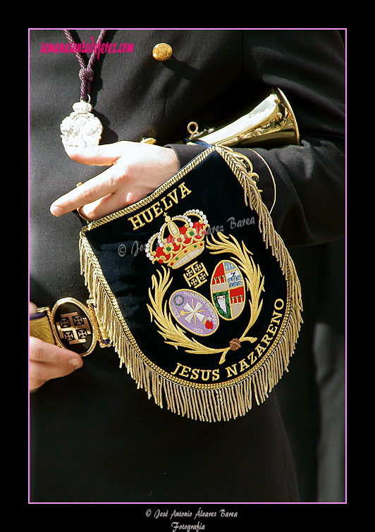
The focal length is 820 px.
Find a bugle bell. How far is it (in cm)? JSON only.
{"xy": [255, 126], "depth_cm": 113.3}
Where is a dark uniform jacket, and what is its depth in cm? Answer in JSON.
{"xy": [304, 209], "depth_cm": 115.4}
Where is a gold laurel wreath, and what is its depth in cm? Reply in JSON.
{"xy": [166, 317], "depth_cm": 105.8}
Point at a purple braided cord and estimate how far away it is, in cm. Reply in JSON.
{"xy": [84, 69], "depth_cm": 108.5}
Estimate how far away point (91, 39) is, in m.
1.09
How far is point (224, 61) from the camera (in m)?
1.11
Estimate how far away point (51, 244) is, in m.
1.10
